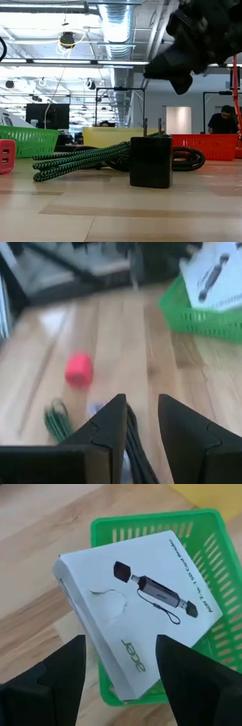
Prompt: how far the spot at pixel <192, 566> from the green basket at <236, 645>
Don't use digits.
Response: seven centimetres

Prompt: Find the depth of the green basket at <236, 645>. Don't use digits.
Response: seventeen centimetres

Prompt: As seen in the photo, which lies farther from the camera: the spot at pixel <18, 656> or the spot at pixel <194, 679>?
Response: the spot at pixel <18, 656>

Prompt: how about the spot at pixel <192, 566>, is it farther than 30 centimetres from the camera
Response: no

